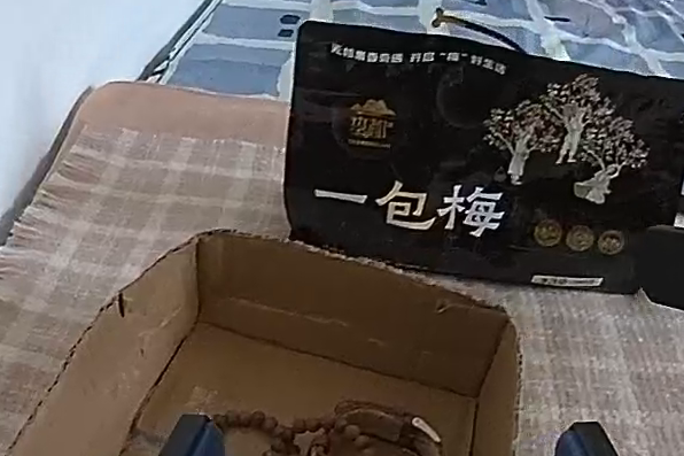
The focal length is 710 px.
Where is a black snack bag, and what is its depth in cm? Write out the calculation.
Location: (428, 152)
Edges: (289, 123), (677, 198)
Apparent size = √((677 - 289)² + (198 - 123)²) = 395 px
Actual size ≈ 23.5 cm
Depth = focal length · actual size / apparent size = 710 · 23.5 / 395 = 42.2 cm
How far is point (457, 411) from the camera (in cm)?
34.9
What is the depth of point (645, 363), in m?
0.398
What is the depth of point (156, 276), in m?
0.319
